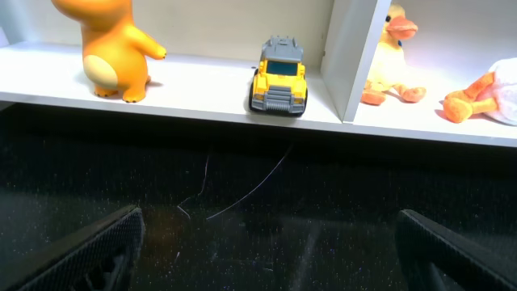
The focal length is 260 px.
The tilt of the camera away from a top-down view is 54 deg.
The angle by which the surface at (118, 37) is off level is 72 deg.
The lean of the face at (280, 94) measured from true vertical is 25 deg.
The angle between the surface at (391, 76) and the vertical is 21 deg.
